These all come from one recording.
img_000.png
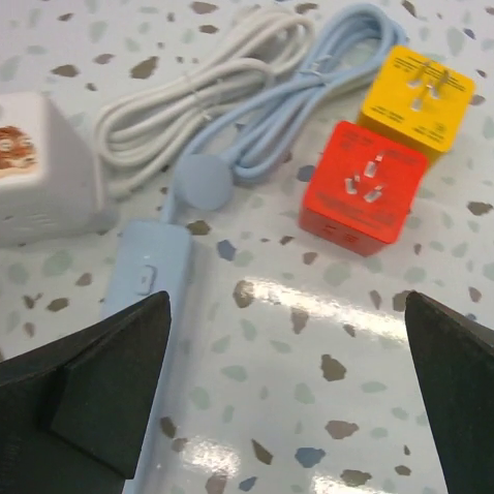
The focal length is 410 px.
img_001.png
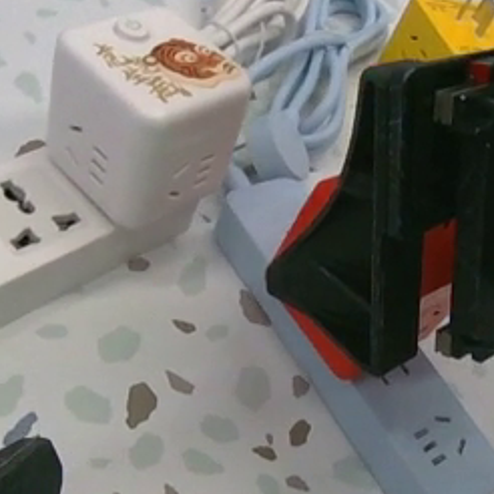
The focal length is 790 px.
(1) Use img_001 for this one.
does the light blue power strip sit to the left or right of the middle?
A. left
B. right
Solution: B
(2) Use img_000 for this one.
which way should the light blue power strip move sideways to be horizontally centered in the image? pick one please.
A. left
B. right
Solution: B
